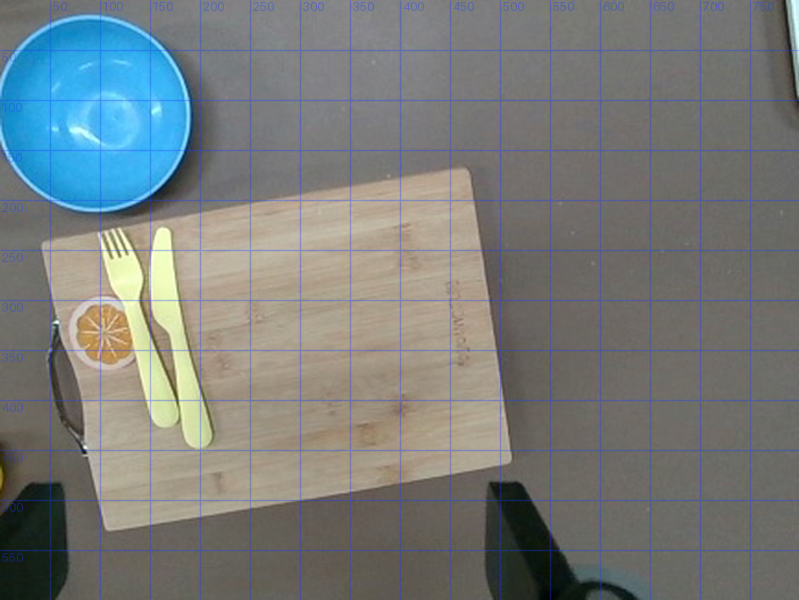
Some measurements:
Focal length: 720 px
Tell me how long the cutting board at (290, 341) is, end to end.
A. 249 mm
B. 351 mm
B
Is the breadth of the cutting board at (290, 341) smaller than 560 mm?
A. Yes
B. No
A
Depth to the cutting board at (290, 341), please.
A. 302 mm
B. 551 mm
B
